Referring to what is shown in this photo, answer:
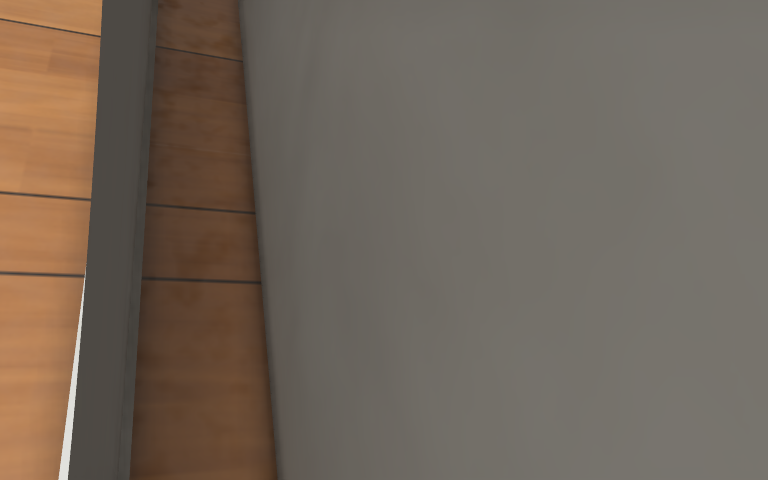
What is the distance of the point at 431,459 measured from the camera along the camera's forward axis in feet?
1.16

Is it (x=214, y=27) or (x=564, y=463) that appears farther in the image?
(x=214, y=27)

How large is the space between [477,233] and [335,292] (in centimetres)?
24.4

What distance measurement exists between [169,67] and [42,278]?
0.49m

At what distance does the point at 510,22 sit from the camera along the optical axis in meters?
0.31

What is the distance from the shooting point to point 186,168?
94.5 cm

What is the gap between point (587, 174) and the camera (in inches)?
9.68

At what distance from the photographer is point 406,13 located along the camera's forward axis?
0.43 metres

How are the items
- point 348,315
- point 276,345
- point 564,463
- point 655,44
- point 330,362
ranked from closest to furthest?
1. point 655,44
2. point 564,463
3. point 348,315
4. point 330,362
5. point 276,345

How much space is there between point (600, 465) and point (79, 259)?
0.74 metres

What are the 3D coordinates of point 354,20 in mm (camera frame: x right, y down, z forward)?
(-27, -198, 542)

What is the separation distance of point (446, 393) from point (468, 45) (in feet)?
0.65

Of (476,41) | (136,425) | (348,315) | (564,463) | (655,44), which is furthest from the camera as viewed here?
(136,425)

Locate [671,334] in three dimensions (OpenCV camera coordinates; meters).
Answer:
(0.097, 0.032, 0.203)

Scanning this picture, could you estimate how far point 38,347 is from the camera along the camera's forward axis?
696 mm

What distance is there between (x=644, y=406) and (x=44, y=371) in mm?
675

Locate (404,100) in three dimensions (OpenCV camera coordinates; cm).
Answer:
(1.4, -9.9, 42.5)

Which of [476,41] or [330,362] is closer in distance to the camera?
[476,41]

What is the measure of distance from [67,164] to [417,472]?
73.9 centimetres

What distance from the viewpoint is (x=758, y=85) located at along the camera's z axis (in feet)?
0.59

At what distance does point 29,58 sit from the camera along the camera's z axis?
0.98 meters

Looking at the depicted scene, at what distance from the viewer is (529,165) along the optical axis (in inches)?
11.15

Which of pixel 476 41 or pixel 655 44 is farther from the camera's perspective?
pixel 476 41
